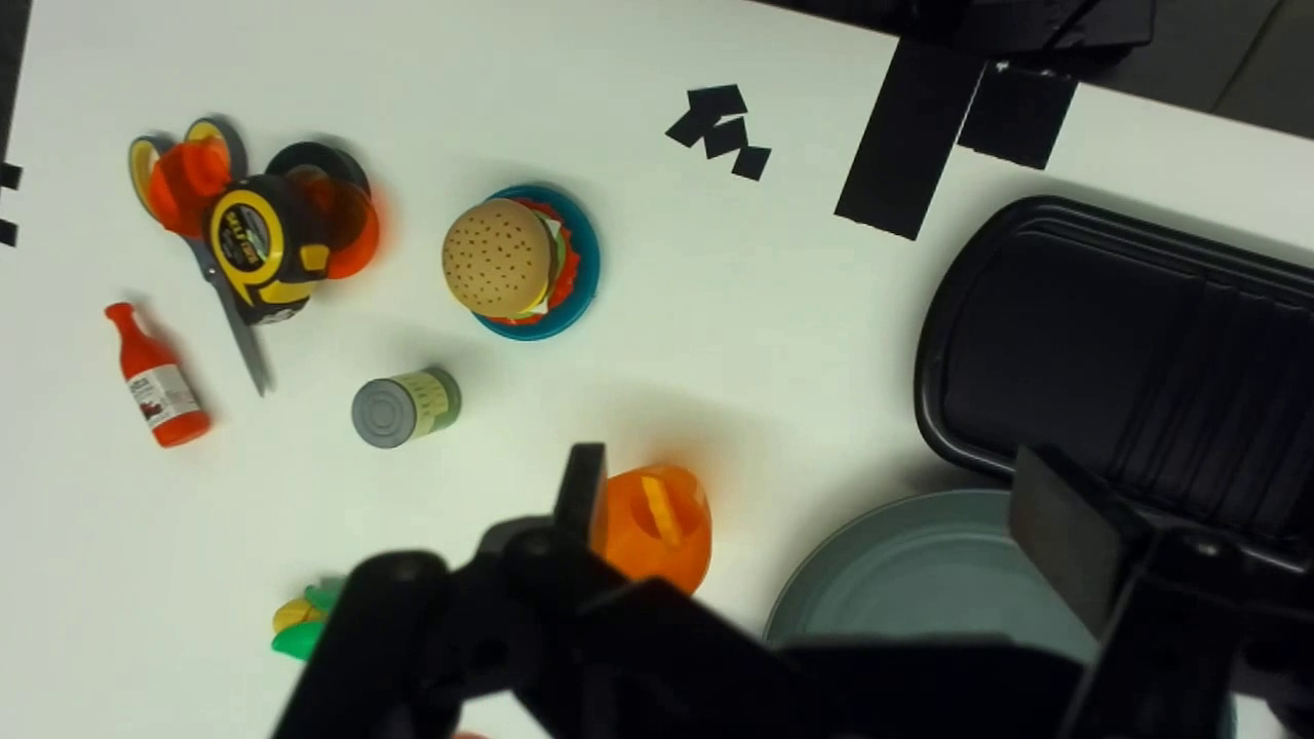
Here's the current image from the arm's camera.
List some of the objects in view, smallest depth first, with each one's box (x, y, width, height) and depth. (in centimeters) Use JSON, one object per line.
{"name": "black tray", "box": [916, 197, 398, 366], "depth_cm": 40.7}
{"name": "black tape piece", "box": [958, 65, 119, 104], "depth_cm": 42.3}
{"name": "black tape piece", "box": [835, 39, 149, 200], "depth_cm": 43.4}
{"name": "toy hamburger", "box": [442, 186, 158, 155], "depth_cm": 43.5}
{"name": "gray plate", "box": [766, 490, 330, 172], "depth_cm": 45.4}
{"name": "small tin can", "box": [352, 367, 109, 82], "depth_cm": 45.8}
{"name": "yellow black tape measure", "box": [206, 174, 124, 150], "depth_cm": 45.8}
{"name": "black tape piece", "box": [732, 146, 39, 35], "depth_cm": 45.8}
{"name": "black tape piece", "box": [703, 117, 45, 42], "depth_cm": 45.9}
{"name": "black tape piece", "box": [666, 85, 81, 63], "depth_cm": 46.1}
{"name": "orange translucent plastic object", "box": [591, 465, 120, 129], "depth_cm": 47.4}
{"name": "blue plate", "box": [472, 185, 129, 157], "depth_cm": 47.8}
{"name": "orange translucent plastic object", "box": [289, 171, 91, 108], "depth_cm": 49.9}
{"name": "black tape piece", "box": [266, 142, 105, 53], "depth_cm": 50.4}
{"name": "orange translucent plastic object", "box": [147, 139, 84, 100], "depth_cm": 52.8}
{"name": "red sauce bottle", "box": [105, 303, 106, 145], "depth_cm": 53.1}
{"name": "orange translucent plastic object", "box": [105, 303, 106, 145], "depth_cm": 53.5}
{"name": "scissors", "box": [128, 117, 143, 279], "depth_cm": 53.8}
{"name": "black tape piece", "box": [0, 163, 23, 27], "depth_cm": 57.7}

